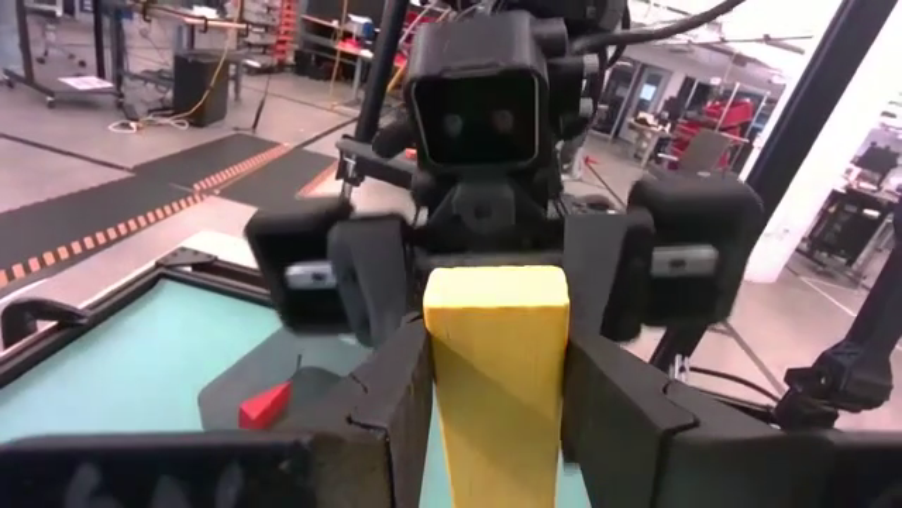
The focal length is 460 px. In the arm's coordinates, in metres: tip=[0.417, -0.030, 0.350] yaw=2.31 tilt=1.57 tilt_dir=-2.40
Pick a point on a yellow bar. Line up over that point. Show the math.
Yellow bar: at (496, 309)
Where the gripper would land: below the image
Gap right in the image ≈ -0.006 m
Gap up in the image ≈ -0.017 m (measured parallel to the ground, though from here the point appears above the landing spot)
Image right, in the arm's axes = (cos(yaw), sin(yaw)) = (cos(2.31), sin(2.31)) = (-0.674, 0.739)
Image up, in the arm's axes = (-sin(yaw), cos(yaw)) = (-0.739, -0.674)
Move = gap right · image right + gap up · image up = -0.006 · (-0.674, 0.739) + (-0.017) · (-0.739, -0.674) = (0.017, 0.007) m
New position = tip + move = (0.417, -0.030) + (0.017, 0.007) = (0.434, -0.023) m
Distance to move = √(0.017² + 0.007²) = 0.018 m
Lined up already (within 0.02 m)? 0.018 < 0.02, so yes
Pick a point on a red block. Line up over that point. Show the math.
Red block: at (261, 408)
Where the gripper would land: below the image
Gap right in the image ≈ -0.131 m
Gap up in the image ≈ 0.279 m
Image right, in the arm's axes = (cos(yaw), sin(yaw)) = (cos(2.31), sin(2.31)) = (-0.674, 0.739)
Image up, in the arm's axes = (-sin(yaw), cos(yaw)) = (-0.739, -0.674)
Move = gap right · image right + gap up · image up = -0.131 · (-0.674, 0.739) + 0.279 · (-0.739, -0.674) = (-0.118, -0.285) m
New position = tip + move = (0.417, -0.030) + (-0.118, -0.285) = (0.299, -0.315) m
Distance to move = √((-0.118)² + (-0.285)²) = 0.308 m
Lined up already (within 0.02 m)? 0.308 ≥ 0.02, so no
